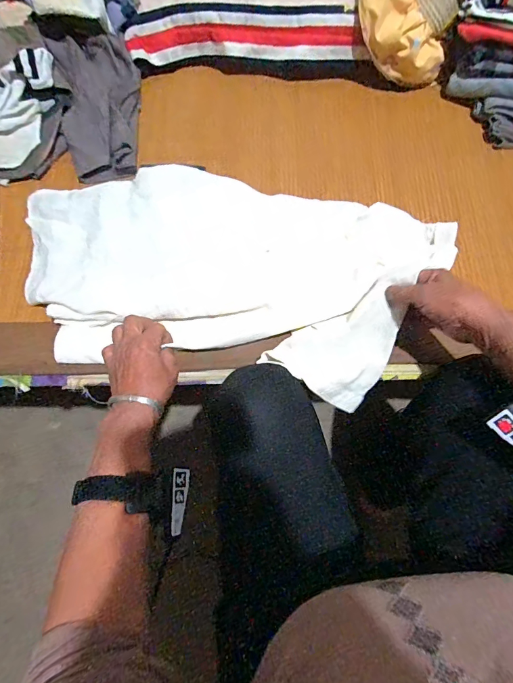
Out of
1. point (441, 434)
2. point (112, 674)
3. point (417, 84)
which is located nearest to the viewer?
point (112, 674)

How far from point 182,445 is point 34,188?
47.1cm

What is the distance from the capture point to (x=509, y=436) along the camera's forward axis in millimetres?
350

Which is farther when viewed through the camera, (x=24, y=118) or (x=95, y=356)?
(x=24, y=118)

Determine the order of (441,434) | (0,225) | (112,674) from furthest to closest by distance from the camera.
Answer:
(0,225) > (441,434) > (112,674)

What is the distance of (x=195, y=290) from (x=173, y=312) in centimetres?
4.2

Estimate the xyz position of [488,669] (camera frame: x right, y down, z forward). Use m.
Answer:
(0.123, 0.173, 0.200)

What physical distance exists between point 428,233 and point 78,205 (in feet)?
1.679

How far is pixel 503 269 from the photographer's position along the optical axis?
54.1cm

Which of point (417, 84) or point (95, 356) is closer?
point (95, 356)

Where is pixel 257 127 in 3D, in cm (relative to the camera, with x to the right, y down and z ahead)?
(0.2, -34.5, 60.9)

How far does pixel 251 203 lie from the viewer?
54.7 cm

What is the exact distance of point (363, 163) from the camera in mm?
603

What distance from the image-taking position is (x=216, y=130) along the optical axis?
610 mm

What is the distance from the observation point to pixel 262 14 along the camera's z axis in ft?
1.967

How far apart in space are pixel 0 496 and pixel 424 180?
38.23 inches

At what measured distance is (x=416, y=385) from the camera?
0.498 m

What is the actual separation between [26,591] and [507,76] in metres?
1.223

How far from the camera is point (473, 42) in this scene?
1.844ft

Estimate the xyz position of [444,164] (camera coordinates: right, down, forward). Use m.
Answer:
(0.294, -0.277, 0.591)

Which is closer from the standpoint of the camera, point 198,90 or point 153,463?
point 153,463

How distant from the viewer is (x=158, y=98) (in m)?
0.610

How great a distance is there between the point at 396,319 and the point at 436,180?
27.7 centimetres
